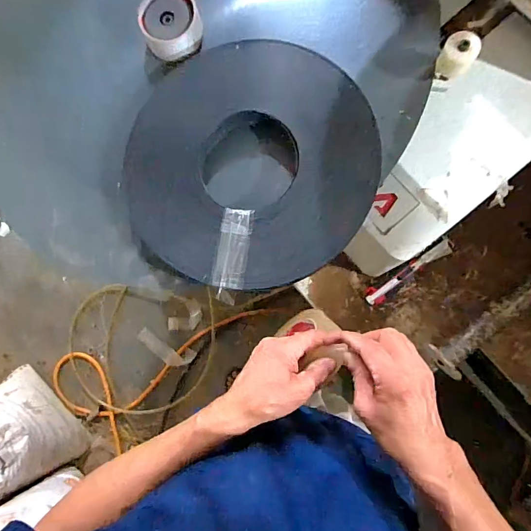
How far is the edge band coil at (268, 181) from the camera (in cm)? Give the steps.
Opposite edges: (123, 165), (380, 165)
Real span ≈ 34.5 cm
Span in the image = 380 − 123 = 257 px
Focal length ≈ 380 px
Depth = focal length × real span / span in the image = 380 × 34.5 / 257 = 51.0 cm
